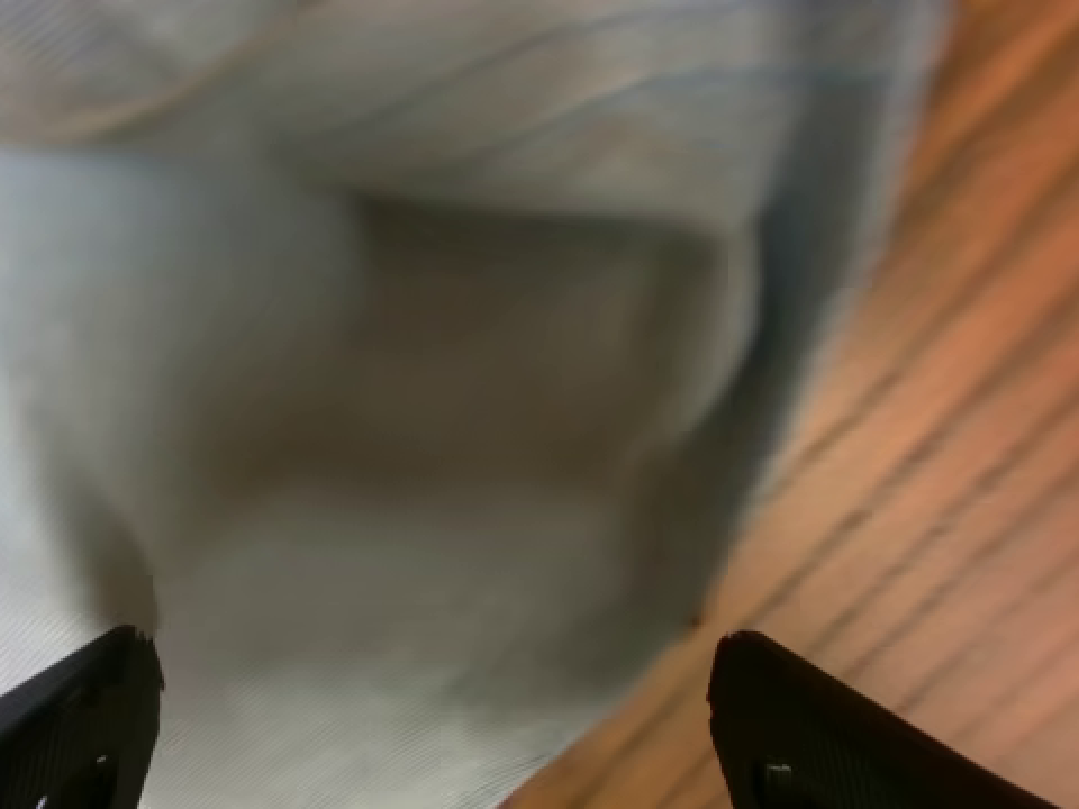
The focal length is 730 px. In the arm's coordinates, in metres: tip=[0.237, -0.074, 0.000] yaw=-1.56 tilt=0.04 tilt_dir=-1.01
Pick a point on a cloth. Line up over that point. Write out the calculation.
Cloth: at (288, 362)
Where the gripper would land: (430, 609)
Offset right in the image ≈ -0.019 m
Offset up in the image ≈ 0.038 m
Image right, in the arm's axes = (cos(yaw), sin(yaw)) = (cos(-1.56), sin(-1.56)) = (0.011, -1.000)
Image up, in the arm's axes = (-sin(yaw), cos(yaw)) = (1.000, 0.011)
Move = offset right × image right + offset up × image up = -0.019 × (0.011, -1.000) + 0.038 × (1.000, 0.011) = (0.038, 0.019) m
Goal = tip + move = (0.237, -0.074) + (0.038, 0.019) = (0.275, -0.055) m
Distance to move = √(0.038² + 0.019²) = 0.042 m
Lined up to begin with (within 0.02 m)? 0.042 ≥ 0.02, so no
